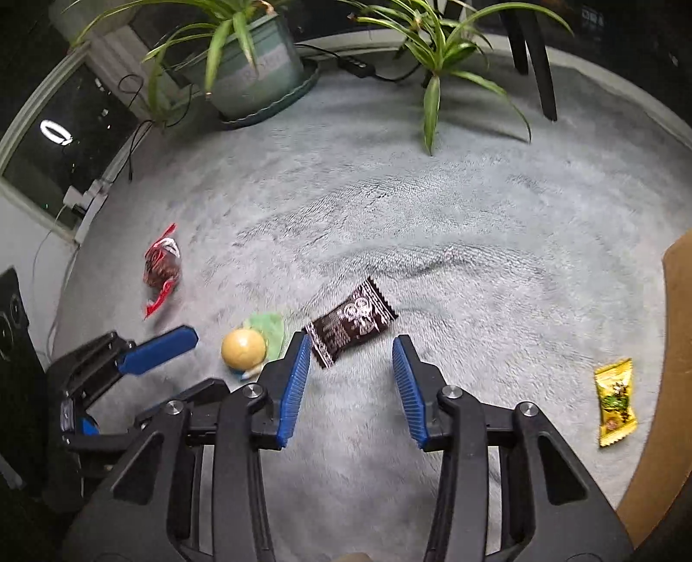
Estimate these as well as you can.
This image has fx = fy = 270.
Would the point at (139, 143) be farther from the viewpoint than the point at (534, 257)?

yes

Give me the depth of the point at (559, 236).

about 125 millimetres

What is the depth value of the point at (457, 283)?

about 136 millimetres

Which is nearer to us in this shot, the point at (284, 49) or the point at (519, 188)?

the point at (519, 188)

